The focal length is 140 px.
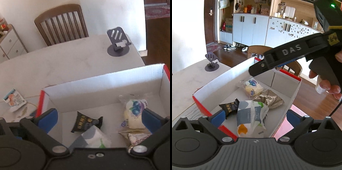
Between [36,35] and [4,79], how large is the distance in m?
0.83

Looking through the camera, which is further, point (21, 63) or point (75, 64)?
point (21, 63)

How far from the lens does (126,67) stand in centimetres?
41.4

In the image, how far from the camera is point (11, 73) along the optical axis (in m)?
0.62

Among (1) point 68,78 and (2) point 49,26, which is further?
(2) point 49,26

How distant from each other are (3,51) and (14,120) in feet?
2.93

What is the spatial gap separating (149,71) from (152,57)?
1356mm

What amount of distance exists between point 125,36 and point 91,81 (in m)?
0.24

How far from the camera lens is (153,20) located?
1904 mm

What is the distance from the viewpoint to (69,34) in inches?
48.62

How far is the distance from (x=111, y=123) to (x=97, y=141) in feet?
0.29

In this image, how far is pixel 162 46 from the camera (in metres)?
1.48

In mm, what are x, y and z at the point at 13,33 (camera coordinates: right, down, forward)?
(-740, -502, 1180)

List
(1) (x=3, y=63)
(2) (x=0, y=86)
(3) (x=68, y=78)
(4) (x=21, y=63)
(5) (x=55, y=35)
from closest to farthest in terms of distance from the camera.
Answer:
(3) (x=68, y=78)
(2) (x=0, y=86)
(4) (x=21, y=63)
(1) (x=3, y=63)
(5) (x=55, y=35)

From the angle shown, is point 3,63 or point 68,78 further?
point 3,63

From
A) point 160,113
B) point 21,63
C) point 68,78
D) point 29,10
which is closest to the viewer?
point 160,113

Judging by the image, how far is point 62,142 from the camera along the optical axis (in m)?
0.32

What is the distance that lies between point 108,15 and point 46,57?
816 mm

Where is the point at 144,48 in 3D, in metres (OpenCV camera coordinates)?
(0.645, -0.406, 1.370)

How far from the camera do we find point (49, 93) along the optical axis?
31.3cm

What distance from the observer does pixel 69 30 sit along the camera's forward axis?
121.6 centimetres

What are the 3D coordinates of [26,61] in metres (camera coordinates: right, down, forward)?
(-0.291, -0.110, 0.631)

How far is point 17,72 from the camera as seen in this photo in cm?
59.7
